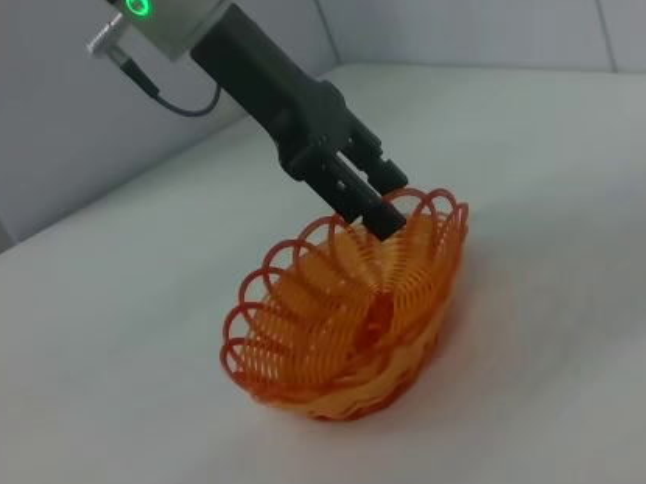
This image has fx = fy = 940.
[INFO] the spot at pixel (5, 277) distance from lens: 85.7 cm
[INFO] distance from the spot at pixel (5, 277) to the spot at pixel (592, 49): 54.2 cm
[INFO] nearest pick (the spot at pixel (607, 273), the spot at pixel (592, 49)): the spot at pixel (607, 273)
